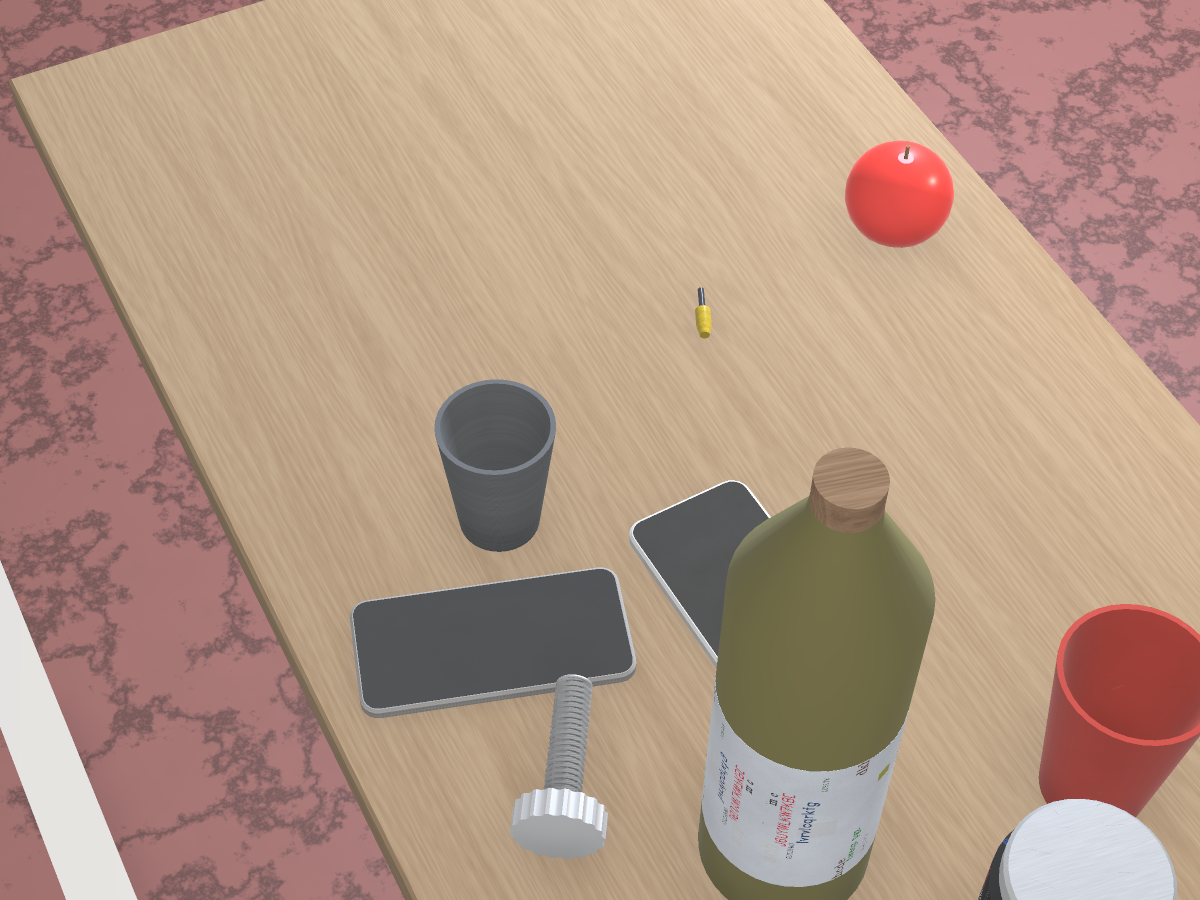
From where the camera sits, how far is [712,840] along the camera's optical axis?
98.6 centimetres

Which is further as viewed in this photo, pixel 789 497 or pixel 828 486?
pixel 789 497

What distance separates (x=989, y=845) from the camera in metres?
1.03

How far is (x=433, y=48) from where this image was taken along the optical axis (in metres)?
1.40

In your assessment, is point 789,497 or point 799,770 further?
point 789,497

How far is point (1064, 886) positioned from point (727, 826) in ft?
0.53

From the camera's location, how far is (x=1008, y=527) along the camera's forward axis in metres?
1.15

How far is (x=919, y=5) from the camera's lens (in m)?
2.60

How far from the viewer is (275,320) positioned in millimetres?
1241

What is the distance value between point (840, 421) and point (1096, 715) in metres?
0.24

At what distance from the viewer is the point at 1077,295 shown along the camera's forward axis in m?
1.26

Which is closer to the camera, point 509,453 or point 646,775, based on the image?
point 646,775

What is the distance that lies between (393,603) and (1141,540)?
0.43 m

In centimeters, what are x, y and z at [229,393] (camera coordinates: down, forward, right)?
(-3.4, 120.5, -22.2)

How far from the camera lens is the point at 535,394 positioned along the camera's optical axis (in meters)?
1.10

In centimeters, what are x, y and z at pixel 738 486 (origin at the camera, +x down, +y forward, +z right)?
(2.1, 115.7, 8.0)

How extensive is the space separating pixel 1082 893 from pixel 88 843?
0.46 metres
